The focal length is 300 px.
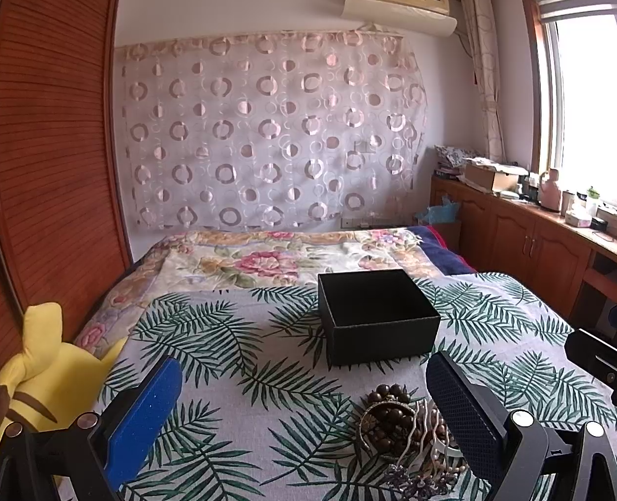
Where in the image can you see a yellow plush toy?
[39, 379]

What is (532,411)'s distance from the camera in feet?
0.745

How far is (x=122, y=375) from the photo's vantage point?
0.291 m

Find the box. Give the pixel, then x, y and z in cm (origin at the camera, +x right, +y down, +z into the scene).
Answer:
(376, 315), at (9.6, 9.0, 40.9)

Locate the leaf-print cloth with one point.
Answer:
[231,379]

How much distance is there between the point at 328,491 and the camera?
7.26 inches

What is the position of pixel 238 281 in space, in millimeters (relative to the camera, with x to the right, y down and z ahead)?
(-258, 115, 1098)

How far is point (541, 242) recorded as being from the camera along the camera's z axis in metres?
1.208

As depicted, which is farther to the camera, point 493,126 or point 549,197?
point 493,126

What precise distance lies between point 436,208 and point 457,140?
2.563ft

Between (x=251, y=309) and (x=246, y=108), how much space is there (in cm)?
187.4

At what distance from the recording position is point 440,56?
6.239 ft

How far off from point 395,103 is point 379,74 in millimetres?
245

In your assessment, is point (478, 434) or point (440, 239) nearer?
point (478, 434)

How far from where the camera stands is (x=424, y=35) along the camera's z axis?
1831 millimetres

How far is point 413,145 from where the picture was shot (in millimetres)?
2142

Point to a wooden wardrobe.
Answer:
(10, 182)

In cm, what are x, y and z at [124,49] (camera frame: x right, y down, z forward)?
(-135.9, -154.1, 158.0)

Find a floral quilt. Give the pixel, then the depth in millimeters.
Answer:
(265,261), 1291 millimeters

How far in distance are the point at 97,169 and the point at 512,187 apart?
2231mm

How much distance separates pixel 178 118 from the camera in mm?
1871

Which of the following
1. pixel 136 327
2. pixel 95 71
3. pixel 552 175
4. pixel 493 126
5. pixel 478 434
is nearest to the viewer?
pixel 478 434
